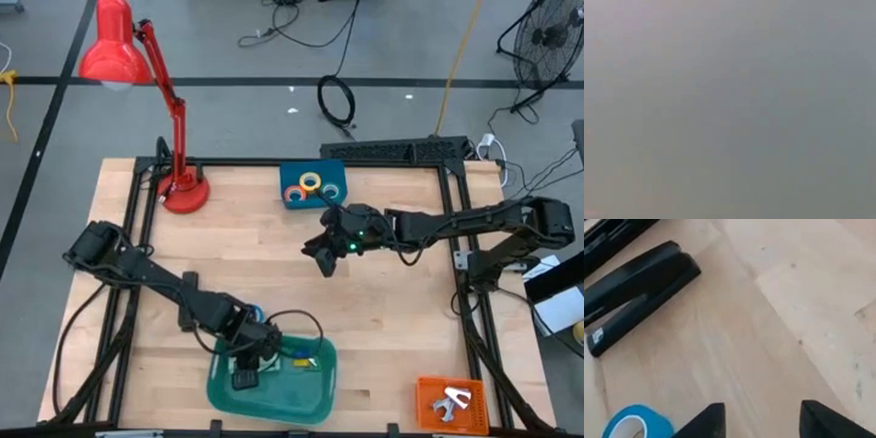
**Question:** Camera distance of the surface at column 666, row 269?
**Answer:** ~40.1 cm

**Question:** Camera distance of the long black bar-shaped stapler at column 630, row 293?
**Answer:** ~39.8 cm

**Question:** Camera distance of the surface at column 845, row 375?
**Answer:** ~27.2 cm

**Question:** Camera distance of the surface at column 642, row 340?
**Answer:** ~40.4 cm

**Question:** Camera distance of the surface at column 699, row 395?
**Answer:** ~32.7 cm

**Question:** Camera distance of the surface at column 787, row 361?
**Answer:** ~30.2 cm

